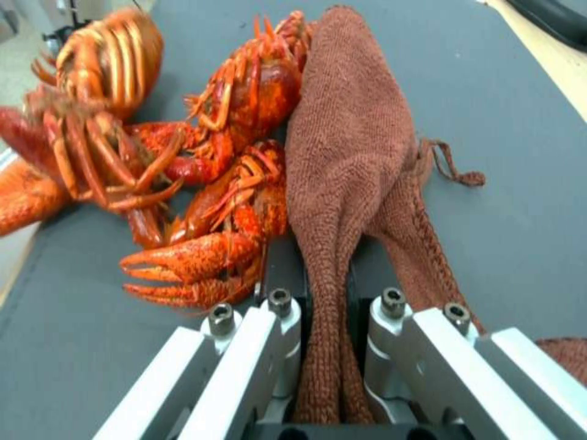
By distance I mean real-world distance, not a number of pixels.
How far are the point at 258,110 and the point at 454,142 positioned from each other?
15.5 cm

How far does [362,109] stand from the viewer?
0.139 m

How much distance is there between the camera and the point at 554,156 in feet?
0.795

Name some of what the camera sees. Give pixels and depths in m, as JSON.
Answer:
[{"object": "towel", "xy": [352, 140], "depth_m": 0.130}]

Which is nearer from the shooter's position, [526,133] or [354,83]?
[354,83]

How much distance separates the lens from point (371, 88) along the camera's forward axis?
0.144 metres

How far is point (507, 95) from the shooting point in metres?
0.276

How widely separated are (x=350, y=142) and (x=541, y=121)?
0.249 meters

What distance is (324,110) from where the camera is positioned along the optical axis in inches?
5.25

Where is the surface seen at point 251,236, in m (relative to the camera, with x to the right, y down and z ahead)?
(-0.021, 0.005, 0.141)

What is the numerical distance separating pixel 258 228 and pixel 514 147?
0.218 metres

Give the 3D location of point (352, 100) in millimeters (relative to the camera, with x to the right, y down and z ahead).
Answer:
(27, -43, 138)

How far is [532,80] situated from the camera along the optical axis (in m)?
0.313

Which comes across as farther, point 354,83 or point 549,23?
point 549,23

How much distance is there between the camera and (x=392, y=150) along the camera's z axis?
5.33 inches

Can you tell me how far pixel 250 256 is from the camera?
5.49 inches

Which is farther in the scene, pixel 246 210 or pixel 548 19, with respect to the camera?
pixel 548 19

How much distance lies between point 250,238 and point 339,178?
0.048 meters
